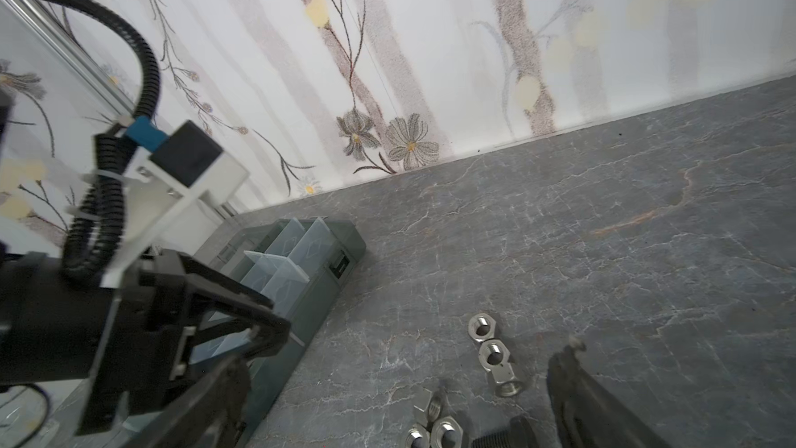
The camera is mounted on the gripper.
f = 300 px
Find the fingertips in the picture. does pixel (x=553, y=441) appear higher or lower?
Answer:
lower
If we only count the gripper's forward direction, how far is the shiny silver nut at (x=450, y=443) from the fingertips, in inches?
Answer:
2.6 inches
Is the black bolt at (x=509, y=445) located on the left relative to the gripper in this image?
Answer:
no
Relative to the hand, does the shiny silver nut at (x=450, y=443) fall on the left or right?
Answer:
right
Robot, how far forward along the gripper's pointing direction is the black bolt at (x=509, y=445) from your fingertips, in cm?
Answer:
4.8 centimeters
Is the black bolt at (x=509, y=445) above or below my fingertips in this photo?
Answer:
below
